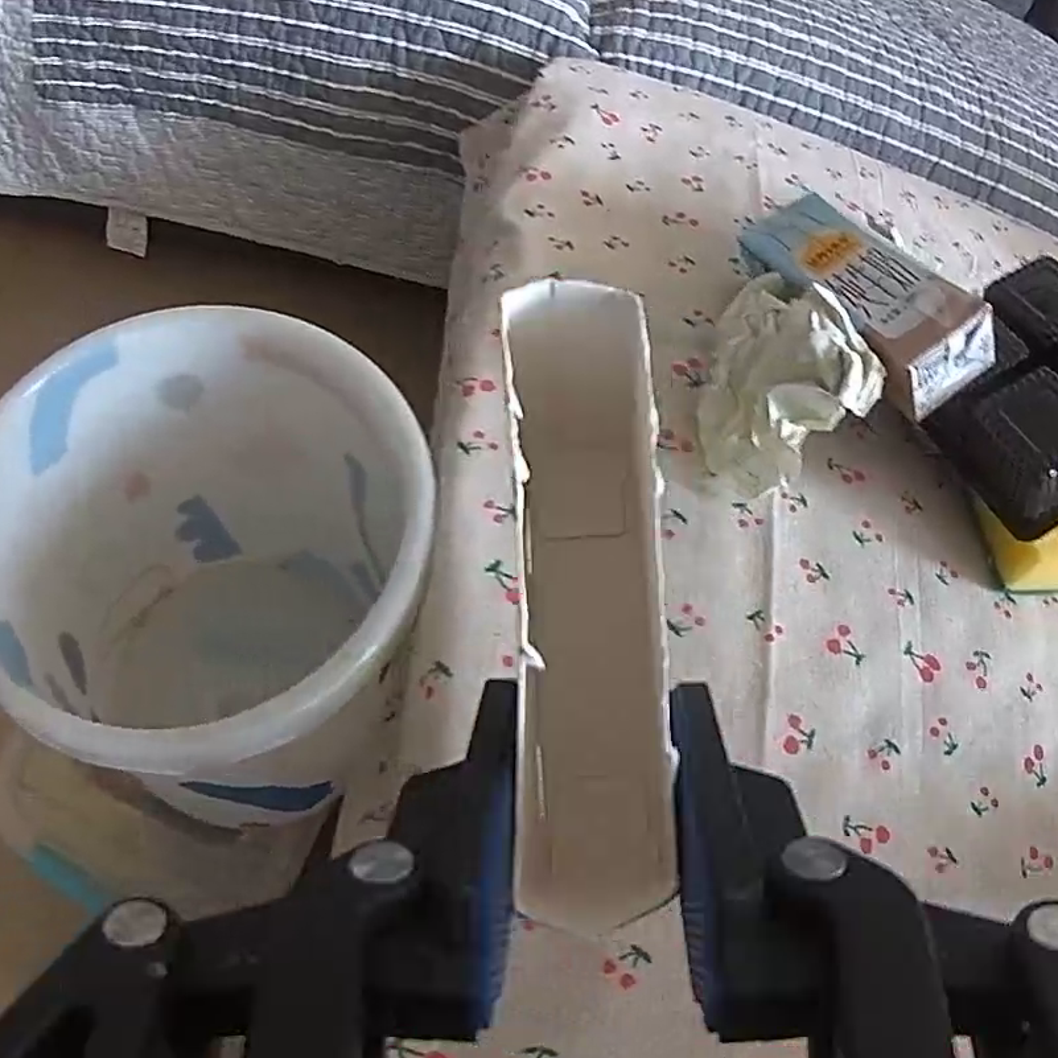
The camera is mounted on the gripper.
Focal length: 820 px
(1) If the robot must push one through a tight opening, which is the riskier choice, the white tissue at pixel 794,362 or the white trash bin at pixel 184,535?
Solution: the white trash bin
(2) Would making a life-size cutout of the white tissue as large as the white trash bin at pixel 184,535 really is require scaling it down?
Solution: no
